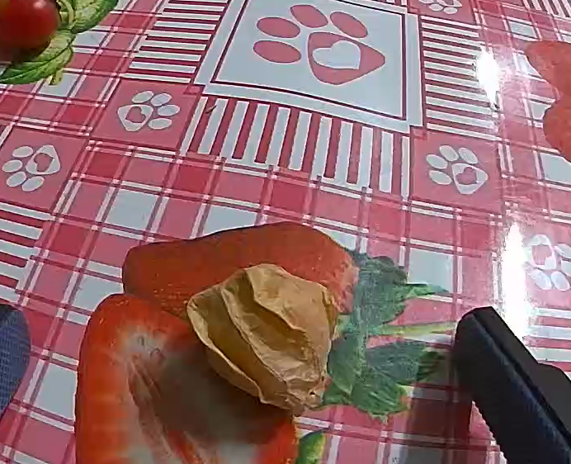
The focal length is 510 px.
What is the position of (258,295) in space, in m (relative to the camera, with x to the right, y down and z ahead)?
(-0.005, 0.012, 0.095)

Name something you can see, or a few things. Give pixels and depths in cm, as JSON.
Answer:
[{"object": "papery-husked physalis", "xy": [267, 335], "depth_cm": 9.4}]

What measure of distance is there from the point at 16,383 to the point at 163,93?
99mm

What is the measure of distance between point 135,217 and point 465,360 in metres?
0.09

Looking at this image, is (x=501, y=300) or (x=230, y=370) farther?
(x=501, y=300)

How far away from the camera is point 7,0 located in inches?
6.17

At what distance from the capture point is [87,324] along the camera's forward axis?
0.11m

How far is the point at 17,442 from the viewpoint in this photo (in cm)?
9.6

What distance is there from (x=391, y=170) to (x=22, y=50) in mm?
141

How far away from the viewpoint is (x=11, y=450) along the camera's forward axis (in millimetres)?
95

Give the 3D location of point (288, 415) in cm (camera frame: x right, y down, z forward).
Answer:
(0.1, 4.0, 10.7)

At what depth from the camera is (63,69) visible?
0.525 feet

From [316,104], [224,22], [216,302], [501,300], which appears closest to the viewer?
[216,302]

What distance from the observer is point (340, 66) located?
16.6 centimetres

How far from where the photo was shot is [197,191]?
0.14 m

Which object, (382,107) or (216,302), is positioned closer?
(216,302)

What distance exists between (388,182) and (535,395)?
7.7cm

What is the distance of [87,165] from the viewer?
139 mm
